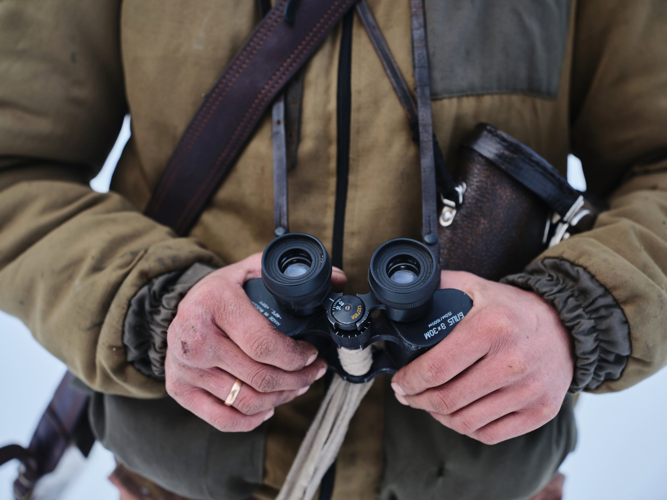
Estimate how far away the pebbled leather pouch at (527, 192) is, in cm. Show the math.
Opposite edges: (463, 145), (590, 227)
Physical span ≈ 10.5 cm
Apparent span = √((590 − 463)² + (227 − 145)²) = 151 px
Focal length ≈ 780 px
Depth = focal length × physical span ÷ apparent span = 780 × 10.5 ÷ 151 = 54.2 cm
